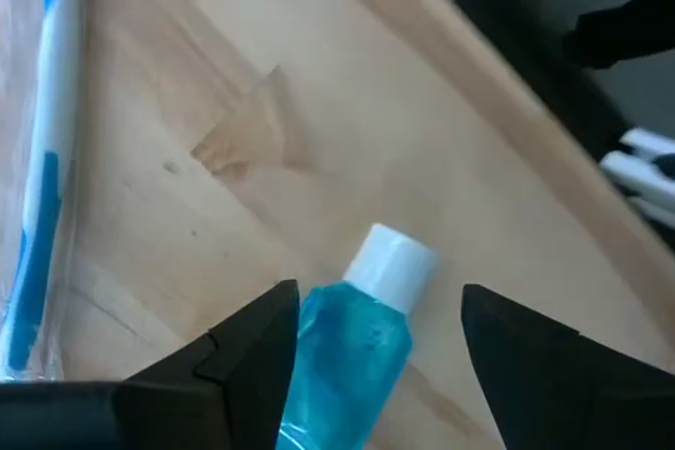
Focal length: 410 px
the small teal bottle distance from fingertips:
1.8 centimetres
jaw tip to the blue-and-white toothbrush distance:
11.1 centimetres
the white cap side-to-side offset relative to the gripper:
0.5 centimetres to the right
the white cap ahead of fingertips along the approach axis:
2.0 centimetres
